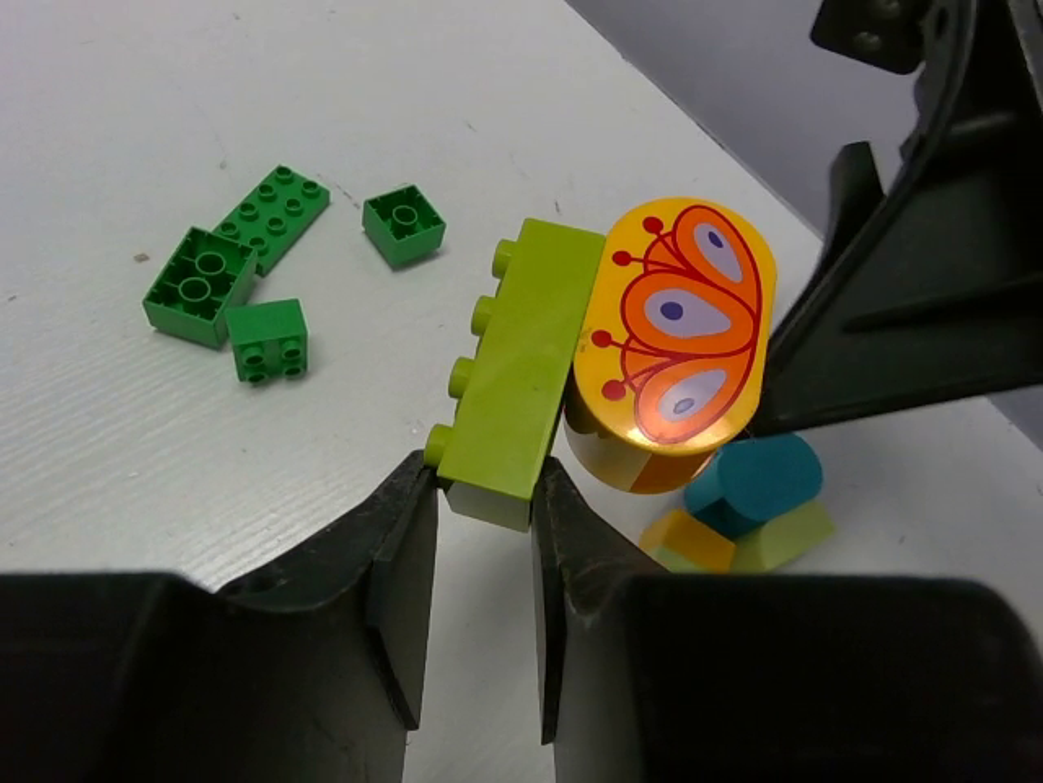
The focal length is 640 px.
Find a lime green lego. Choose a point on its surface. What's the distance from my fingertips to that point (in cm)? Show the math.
Where the fingertips would meet: at (486, 469), depth ≈ 14.9 cm
Lime green lego: at (522, 376), depth ≈ 13.3 cm
Forward = object depth - fingertip depth = 13.3 - 14.9 = -1.6 cm
Right of the fingertips ≈ 0.8 cm
Down from the fingertips ≈ -2.1 cm
Total distance = sqrt(forward^2 + right^2 + down^2) = sqrt((-1.6)^2 + 0.8^2 + (-2.1)^2) = 2.8 cm
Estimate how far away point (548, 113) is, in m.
0.444
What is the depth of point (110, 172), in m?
0.326
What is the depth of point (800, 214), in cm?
50.0
